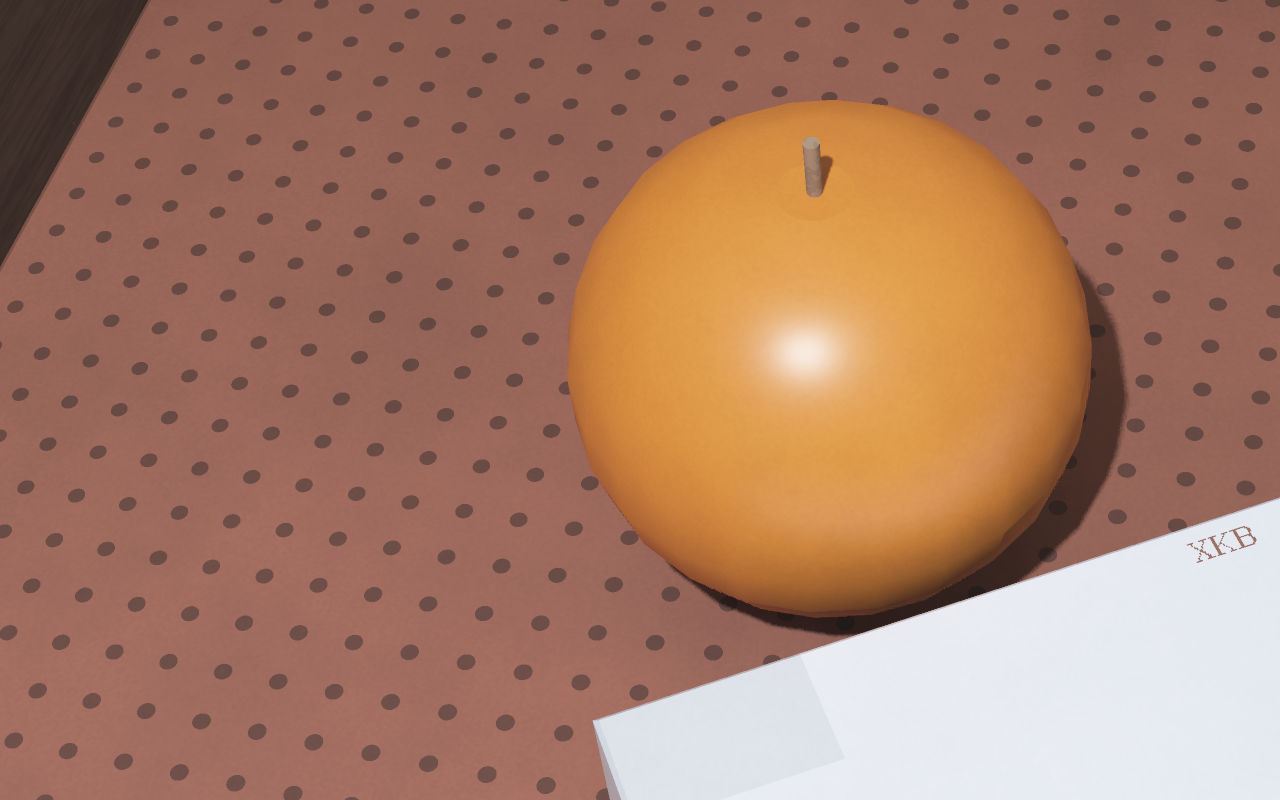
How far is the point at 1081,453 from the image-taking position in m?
0.453

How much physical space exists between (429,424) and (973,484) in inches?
4.66

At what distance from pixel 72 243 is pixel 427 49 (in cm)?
8.1

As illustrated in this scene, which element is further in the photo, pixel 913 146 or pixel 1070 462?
pixel 1070 462

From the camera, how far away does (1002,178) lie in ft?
1.332

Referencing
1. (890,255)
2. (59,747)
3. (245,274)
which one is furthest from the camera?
(245,274)

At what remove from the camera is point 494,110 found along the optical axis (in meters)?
0.521

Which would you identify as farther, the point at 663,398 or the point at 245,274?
the point at 245,274

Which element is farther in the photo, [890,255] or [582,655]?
[582,655]

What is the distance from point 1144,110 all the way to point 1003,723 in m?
0.167

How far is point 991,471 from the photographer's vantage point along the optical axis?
1.288 feet

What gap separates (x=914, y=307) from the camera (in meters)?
0.384

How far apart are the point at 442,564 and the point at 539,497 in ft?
0.069

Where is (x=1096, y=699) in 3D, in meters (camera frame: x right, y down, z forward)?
(0.065, 0.043, 0.378)

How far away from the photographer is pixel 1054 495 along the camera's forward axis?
0.448 m

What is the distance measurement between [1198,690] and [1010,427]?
0.047 metres

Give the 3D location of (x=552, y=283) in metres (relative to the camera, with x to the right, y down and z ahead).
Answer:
(-0.016, -0.022, 0.491)

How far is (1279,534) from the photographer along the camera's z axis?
39.2 centimetres

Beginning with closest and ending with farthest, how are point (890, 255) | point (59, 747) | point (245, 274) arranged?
point (890, 255) < point (59, 747) < point (245, 274)

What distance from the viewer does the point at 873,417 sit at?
38.3 cm

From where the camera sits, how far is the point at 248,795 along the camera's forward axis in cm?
42.7

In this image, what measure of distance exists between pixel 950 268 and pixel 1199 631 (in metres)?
0.064

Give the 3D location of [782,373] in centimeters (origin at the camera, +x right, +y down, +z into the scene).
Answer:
(2.1, -0.4, 38.3)
